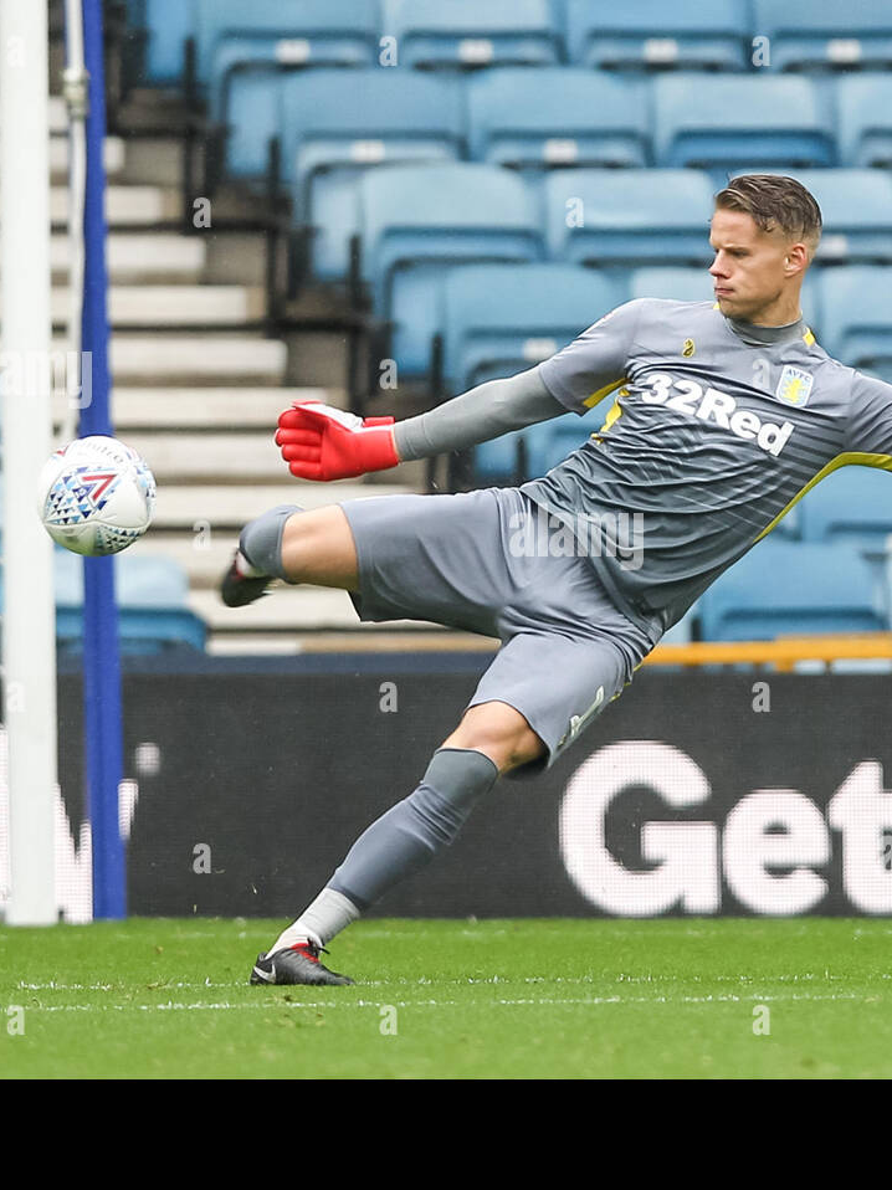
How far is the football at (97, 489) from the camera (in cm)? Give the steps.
Opposite edges: (97, 435), (97, 557)
Actual span: about 28.6 cm
Apparent span = 557 - 435 = 122 px
Focal length: about 2390 px
Distance from the camera = focal length * actual span / apparent span = 2390 * 28.6 / 122 = 560.3 cm
